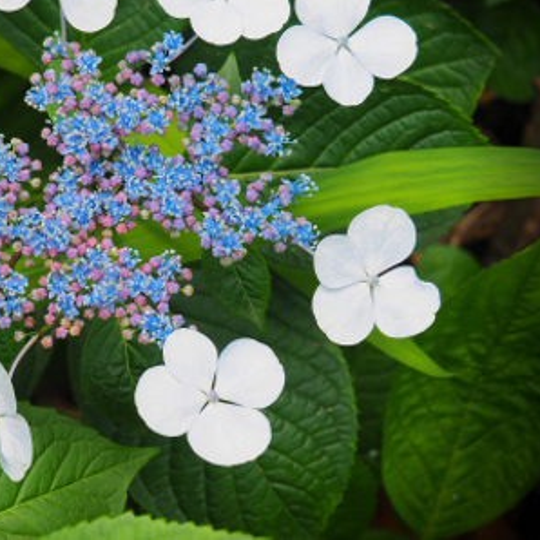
Operator: How much distance separates the camera from the cluster of small flowers located at [171, 113]?
Robot: About 12.9 inches from the camera.
Operator: Looking at this photo, what's the depth of the white petal located at [229, 433]?
Robot: Its depth is about 12.3 inches.
Operator: distance from the cluster of small flowers located at [171, 113] to the white sterile floret located at [212, 395]?
Robot: approx 2.7 inches
Operator: Depth of the white sterile floret located at [212, 395] from the viewer?
Robot: It's roughly 12.4 inches from the lens.
Operator: depth from camera for the spot at [62, 231]
Robot: The spot at [62, 231] sits about 12.4 inches away.
Operator: Distance, the white petal located at [229, 433] to the spot at [86, 15]?
Robot: Just about 4.1 inches.
Operator: Depth estimate for the spot at [86, 15], please.
Robot: Its depth is about 13.0 inches.
Operator: Distance of the spot at [365, 240] from the lens?
Robot: Approximately 12.5 inches.
